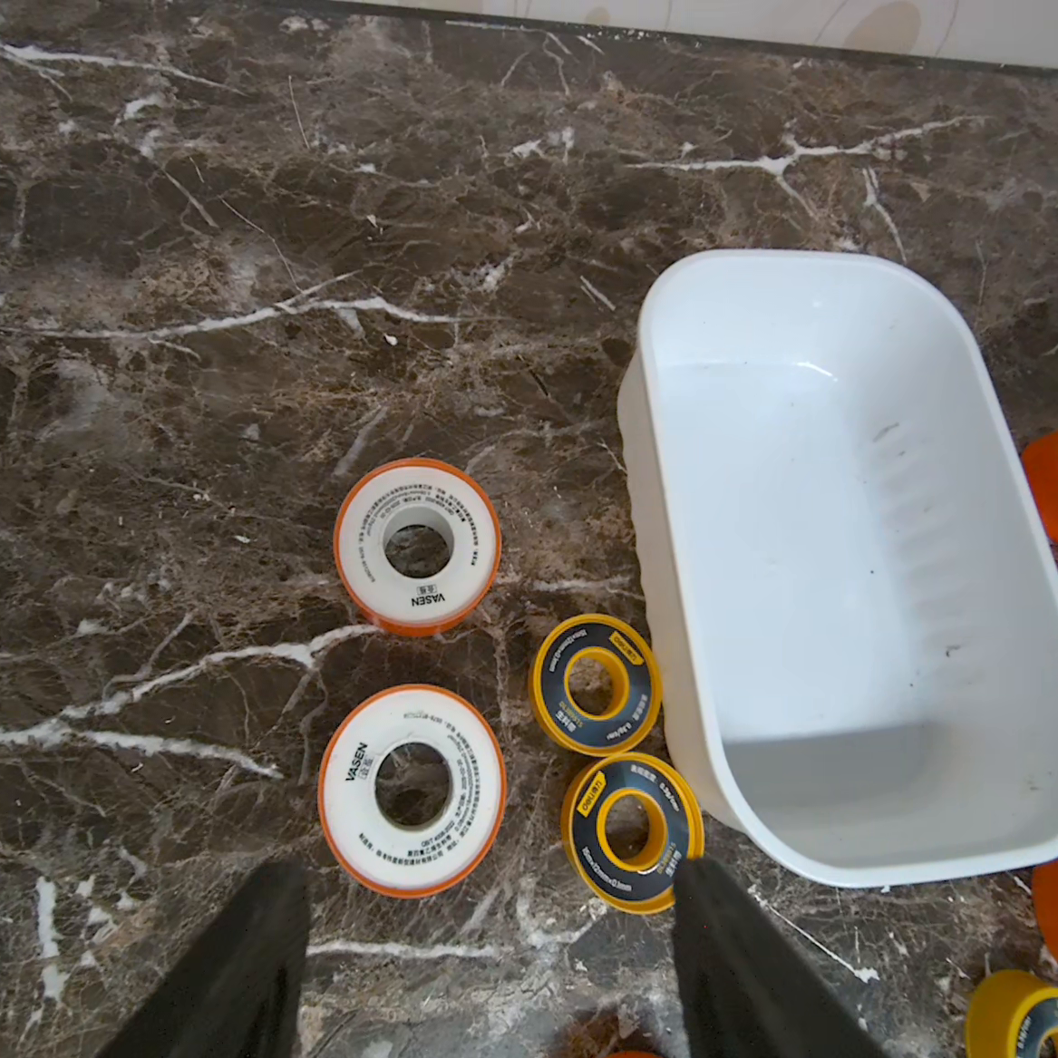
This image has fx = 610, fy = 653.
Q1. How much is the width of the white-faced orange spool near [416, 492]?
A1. 7.0 centimetres

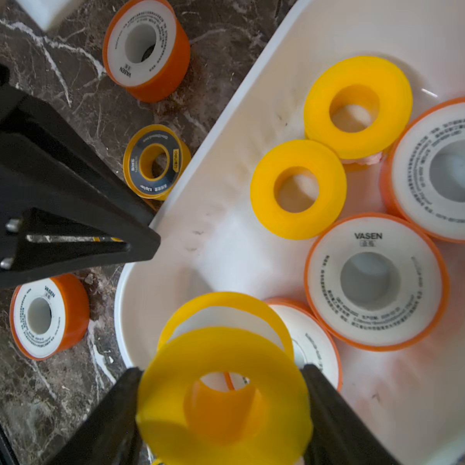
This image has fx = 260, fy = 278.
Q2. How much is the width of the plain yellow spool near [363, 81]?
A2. 5.6 centimetres

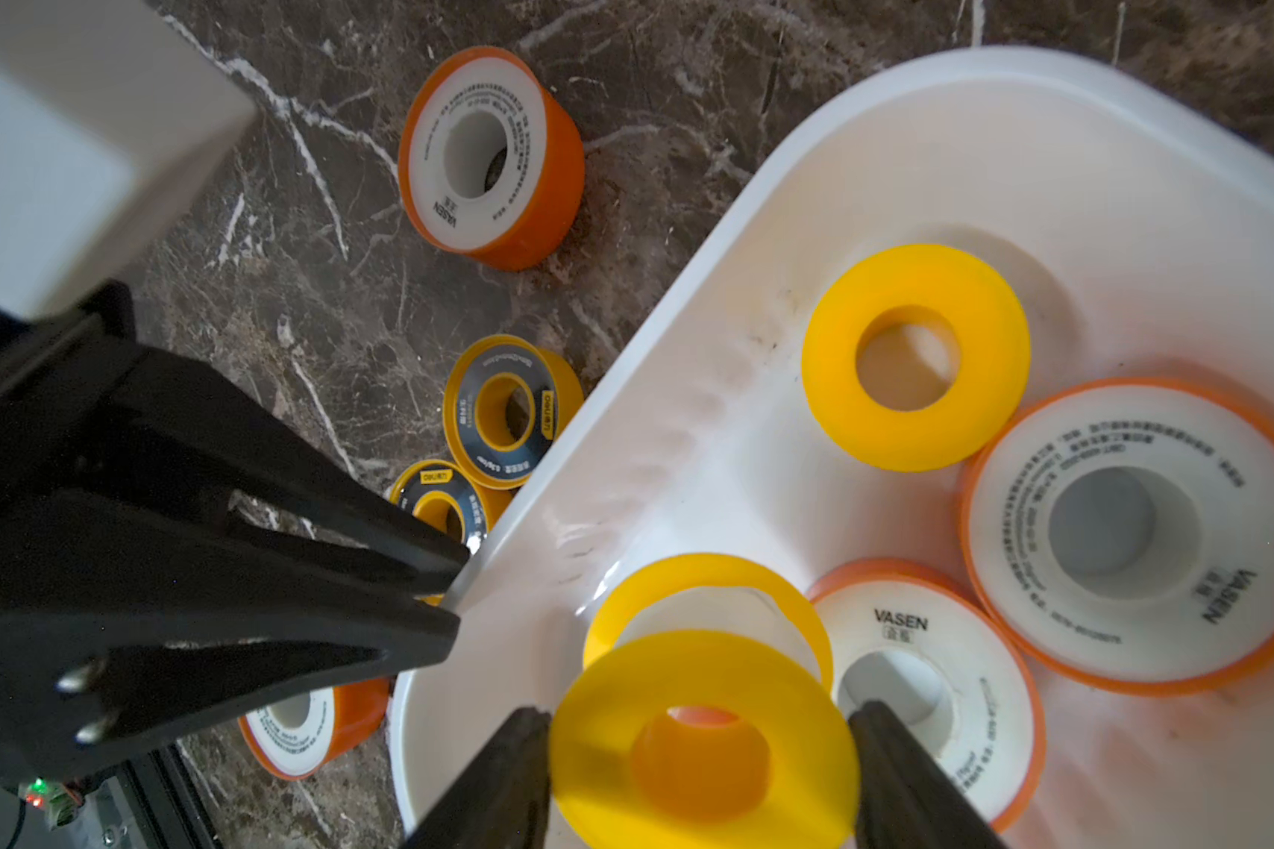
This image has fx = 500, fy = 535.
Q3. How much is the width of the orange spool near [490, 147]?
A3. 7.7 centimetres

